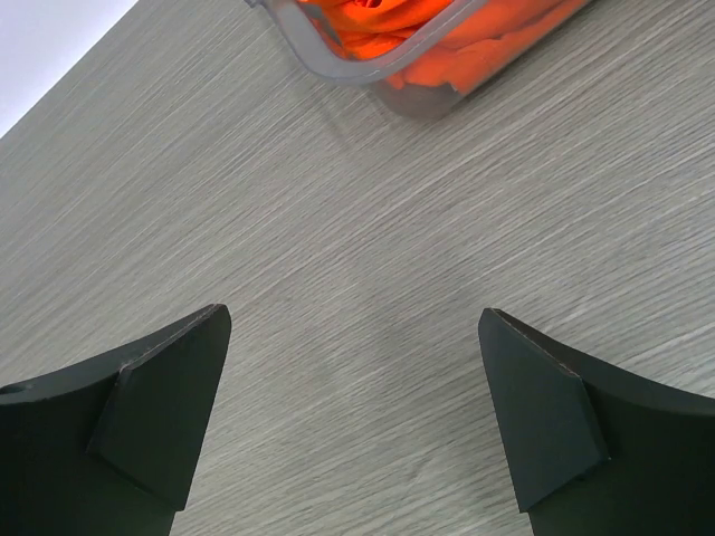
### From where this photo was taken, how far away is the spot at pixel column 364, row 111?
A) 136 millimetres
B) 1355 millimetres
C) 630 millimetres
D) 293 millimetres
D)

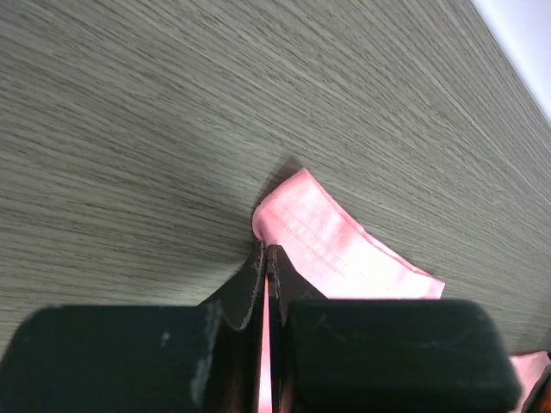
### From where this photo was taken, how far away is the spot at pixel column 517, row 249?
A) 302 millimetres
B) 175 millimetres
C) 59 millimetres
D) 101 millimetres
A)

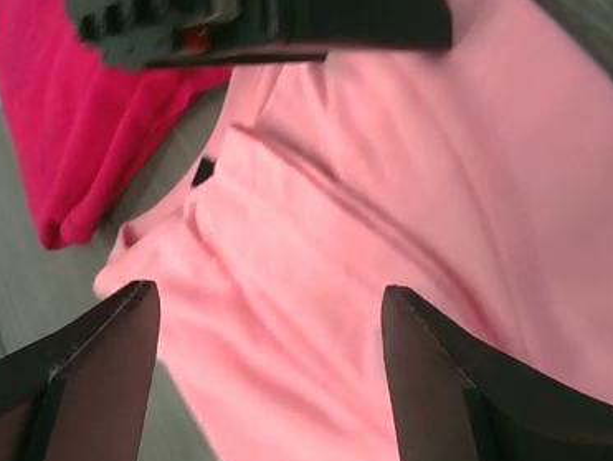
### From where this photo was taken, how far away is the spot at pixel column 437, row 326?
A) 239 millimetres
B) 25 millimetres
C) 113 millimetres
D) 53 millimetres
C)

